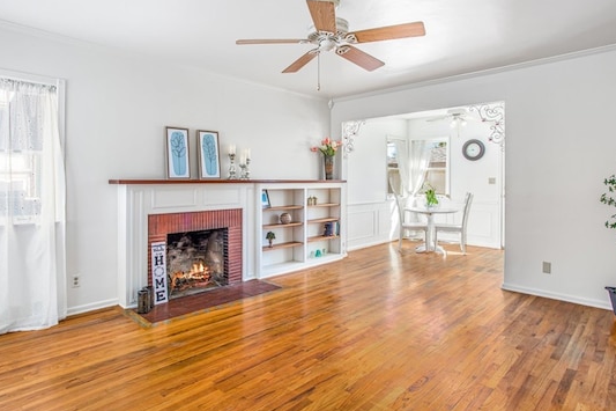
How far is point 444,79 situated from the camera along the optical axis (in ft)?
16.2

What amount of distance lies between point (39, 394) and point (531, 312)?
13.8ft

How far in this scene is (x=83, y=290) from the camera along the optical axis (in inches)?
143

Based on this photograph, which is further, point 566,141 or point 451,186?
point 451,186

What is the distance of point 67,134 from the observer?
344cm

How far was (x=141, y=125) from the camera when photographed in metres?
3.96

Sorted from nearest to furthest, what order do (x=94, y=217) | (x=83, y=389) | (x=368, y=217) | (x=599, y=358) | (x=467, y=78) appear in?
(x=83, y=389) < (x=599, y=358) < (x=94, y=217) < (x=467, y=78) < (x=368, y=217)

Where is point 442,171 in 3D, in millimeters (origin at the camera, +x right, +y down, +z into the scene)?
(2896, -739, 8100)

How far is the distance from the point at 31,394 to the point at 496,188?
7.52 m

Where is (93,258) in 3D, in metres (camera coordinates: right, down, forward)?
(-2.20, 0.54, 3.67)

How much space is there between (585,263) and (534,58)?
2291 millimetres

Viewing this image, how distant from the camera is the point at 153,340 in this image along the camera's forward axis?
119 inches

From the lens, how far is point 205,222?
14.2 feet

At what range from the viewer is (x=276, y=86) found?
17.5ft

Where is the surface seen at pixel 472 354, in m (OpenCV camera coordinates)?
(1.24, 1.13, 2.90)

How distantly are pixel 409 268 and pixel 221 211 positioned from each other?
2.93 metres

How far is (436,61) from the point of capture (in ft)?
13.8

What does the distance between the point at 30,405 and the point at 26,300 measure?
1.44m

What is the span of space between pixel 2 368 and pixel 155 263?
1.50m

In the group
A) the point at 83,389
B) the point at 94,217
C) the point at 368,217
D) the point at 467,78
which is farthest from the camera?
the point at 368,217

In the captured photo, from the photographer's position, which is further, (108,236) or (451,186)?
(451,186)

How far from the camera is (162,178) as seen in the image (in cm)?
417

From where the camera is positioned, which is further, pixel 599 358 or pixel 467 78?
pixel 467 78
